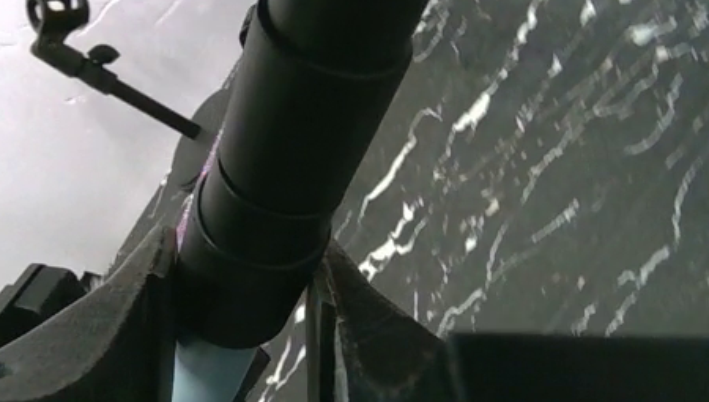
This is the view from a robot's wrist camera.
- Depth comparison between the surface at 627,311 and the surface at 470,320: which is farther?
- the surface at 470,320
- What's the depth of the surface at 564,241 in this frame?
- 12.6 in
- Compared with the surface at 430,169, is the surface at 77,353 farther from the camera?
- no
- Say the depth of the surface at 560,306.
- 12.1 in
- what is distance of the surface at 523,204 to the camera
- 13.7 in
